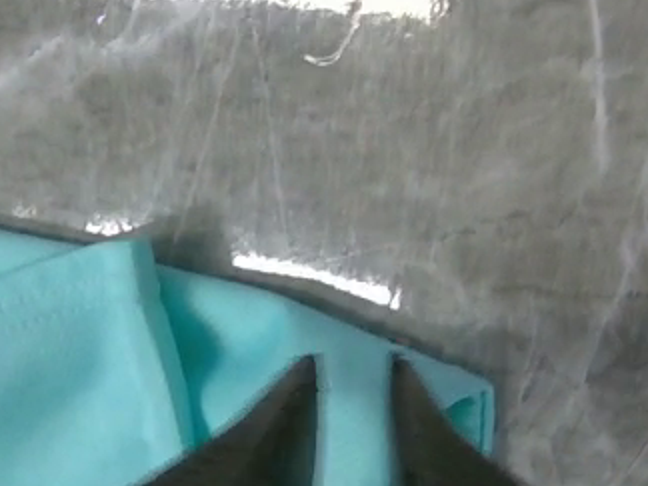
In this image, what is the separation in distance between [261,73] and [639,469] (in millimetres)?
122

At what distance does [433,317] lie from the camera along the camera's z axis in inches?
6.98

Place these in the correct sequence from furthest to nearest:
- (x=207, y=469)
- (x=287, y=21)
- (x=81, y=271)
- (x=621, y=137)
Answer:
(x=81, y=271) > (x=287, y=21) > (x=621, y=137) > (x=207, y=469)

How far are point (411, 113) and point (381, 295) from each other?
42mm

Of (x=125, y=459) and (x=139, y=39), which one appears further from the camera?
(x=125, y=459)

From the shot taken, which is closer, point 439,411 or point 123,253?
point 439,411

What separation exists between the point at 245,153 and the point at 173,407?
62mm

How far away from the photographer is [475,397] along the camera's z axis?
6.76 inches

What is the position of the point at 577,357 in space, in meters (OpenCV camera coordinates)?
(0.055, 0.025, 0.165)

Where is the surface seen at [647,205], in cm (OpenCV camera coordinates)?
(6.4, -0.8, 15.2)

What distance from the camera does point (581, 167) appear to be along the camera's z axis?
156mm

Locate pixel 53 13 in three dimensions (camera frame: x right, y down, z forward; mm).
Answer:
(-67, -57, 201)

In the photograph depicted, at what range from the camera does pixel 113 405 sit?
0.212m

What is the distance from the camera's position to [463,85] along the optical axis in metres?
0.162

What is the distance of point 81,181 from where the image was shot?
21.0 centimetres

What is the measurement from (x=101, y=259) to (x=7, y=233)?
0.042m

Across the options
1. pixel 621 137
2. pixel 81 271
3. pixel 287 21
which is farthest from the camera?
pixel 81 271

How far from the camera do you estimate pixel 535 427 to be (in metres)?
0.173

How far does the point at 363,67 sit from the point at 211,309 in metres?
0.068

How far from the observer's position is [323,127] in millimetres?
178

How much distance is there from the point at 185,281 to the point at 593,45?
10.8cm

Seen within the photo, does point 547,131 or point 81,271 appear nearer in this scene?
point 547,131

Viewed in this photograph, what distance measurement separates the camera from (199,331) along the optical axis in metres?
0.193
